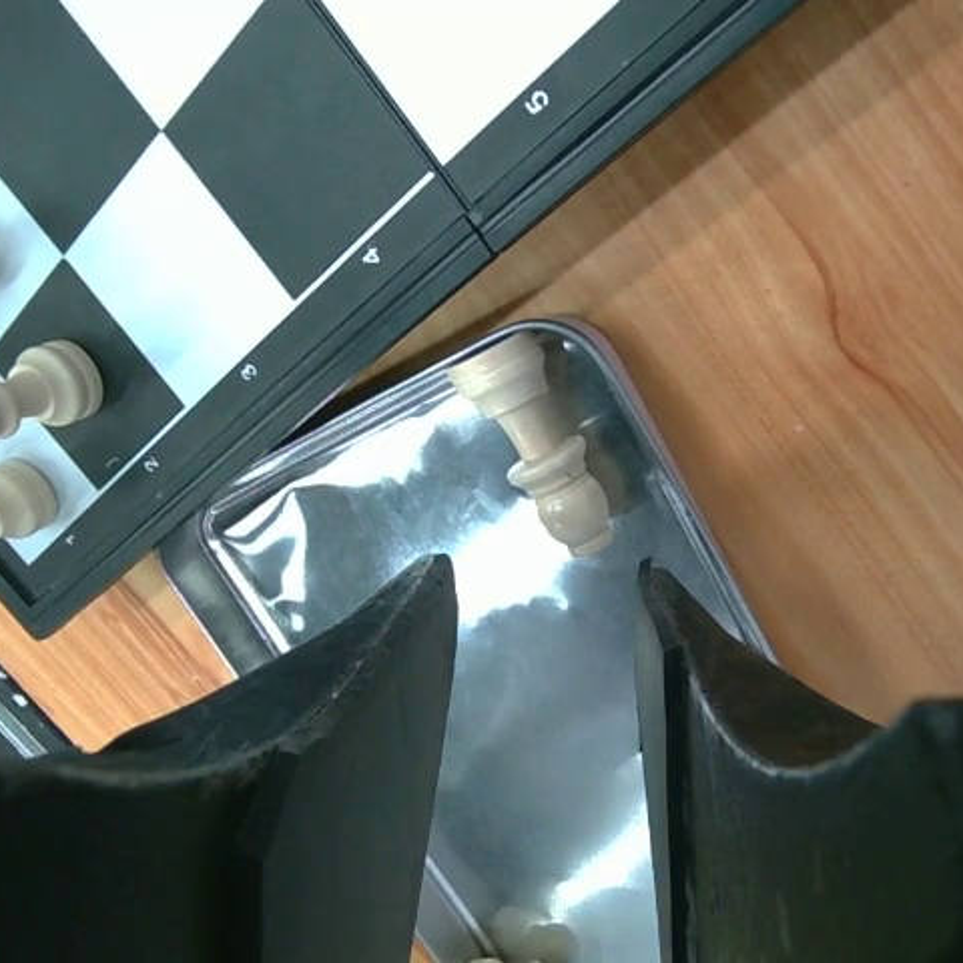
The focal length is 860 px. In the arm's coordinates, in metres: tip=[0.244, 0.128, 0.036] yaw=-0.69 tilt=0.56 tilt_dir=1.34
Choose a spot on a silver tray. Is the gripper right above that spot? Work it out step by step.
Silver tray: pixel (386, 490)
Spot straight below the gripper: (561, 551)
Error right in the image ≈ -0.042 m
Error up in the image ≈ 0.003 m
Image right, in the arm's axes = (cos(yaw), sin(yaw)) = (cos(-0.69), sin(-0.69)) = (0.771, -0.637)
Image up, in the arm's axes = (-sin(yaw), cos(yaw)) = (0.637, 0.771)
Move = error right * image right + error up * image up = -0.042 * (0.771, -0.637) + 0.003 * (0.637, 0.771) = (-0.030, 0.029) m
New position = tip + move = (0.244, 0.128) + (-0.030, 0.029) = (0.214, 0.157) m
Distance to move = sqrt((-0.030)^2 + 0.029^2) = 0.042 m
Lined up (within 0.02 m)? 0.042 >= 0.02, so no
